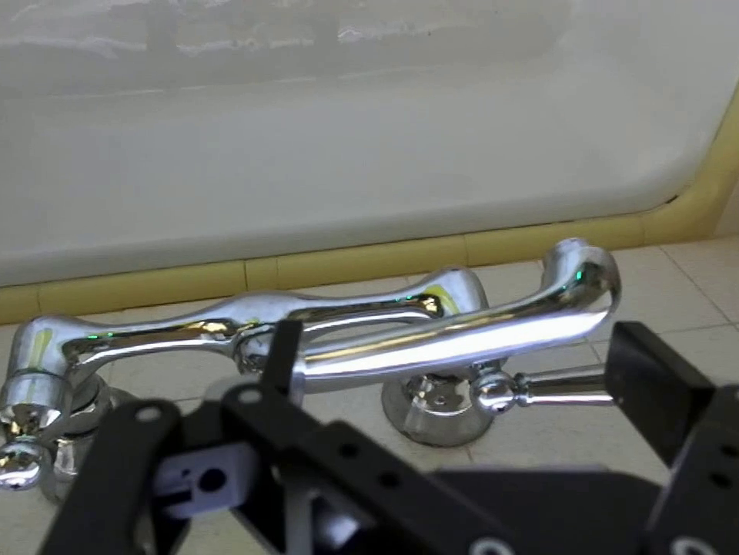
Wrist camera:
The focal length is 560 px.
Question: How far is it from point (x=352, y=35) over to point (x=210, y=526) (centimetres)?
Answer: 40.4 cm.

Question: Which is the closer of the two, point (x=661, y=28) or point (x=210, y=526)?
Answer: Point (x=210, y=526).

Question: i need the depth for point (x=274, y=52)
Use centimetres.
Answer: 49.1 cm.

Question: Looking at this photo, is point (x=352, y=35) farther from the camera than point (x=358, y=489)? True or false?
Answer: True.

